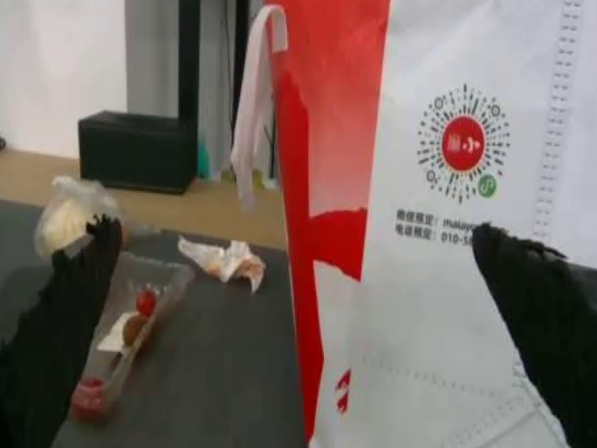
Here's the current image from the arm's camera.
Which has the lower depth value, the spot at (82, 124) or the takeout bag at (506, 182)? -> The takeout bag at (506, 182)
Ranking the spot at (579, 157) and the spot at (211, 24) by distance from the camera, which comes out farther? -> The spot at (211, 24)
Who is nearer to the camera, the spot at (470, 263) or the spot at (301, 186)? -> The spot at (470, 263)
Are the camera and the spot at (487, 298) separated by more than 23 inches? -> No
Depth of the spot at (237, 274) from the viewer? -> 21.5 inches
